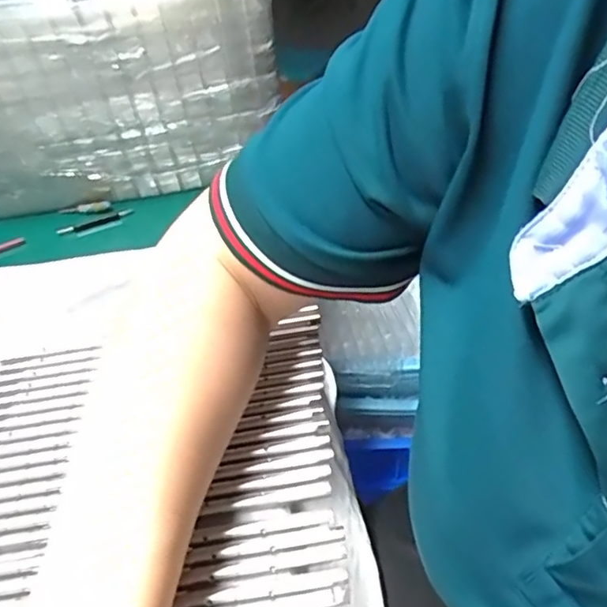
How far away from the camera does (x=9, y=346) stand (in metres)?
0.399

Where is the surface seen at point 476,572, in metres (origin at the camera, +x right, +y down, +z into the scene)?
(0.066, 0.102, 0.217)

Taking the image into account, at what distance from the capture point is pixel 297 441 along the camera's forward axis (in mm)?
322

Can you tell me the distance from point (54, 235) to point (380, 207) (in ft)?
1.183

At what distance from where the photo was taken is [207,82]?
0.495 meters

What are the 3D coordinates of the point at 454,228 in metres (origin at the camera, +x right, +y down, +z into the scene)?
(0.062, -0.030, 0.245)

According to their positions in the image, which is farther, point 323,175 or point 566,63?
point 323,175

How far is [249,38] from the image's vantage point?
1.591 feet

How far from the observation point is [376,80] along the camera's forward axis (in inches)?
9.23

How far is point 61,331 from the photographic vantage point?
40.5 cm

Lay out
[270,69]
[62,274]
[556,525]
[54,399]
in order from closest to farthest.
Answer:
[556,525] < [54,399] < [62,274] < [270,69]

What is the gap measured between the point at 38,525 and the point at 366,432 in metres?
0.617

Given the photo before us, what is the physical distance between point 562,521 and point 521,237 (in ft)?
0.329

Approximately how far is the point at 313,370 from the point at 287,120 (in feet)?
0.497

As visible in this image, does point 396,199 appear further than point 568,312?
Yes

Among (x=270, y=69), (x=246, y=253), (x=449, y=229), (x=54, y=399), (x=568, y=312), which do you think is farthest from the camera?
(x=270, y=69)

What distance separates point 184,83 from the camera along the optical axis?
1.617ft

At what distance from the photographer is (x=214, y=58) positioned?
0.487 meters

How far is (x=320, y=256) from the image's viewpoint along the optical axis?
27.1cm

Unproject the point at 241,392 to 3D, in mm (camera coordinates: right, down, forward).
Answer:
(-30, 44, 288)

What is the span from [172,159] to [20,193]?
13.0 cm

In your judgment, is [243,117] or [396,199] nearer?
[396,199]

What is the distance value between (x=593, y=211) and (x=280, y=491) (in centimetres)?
20.1
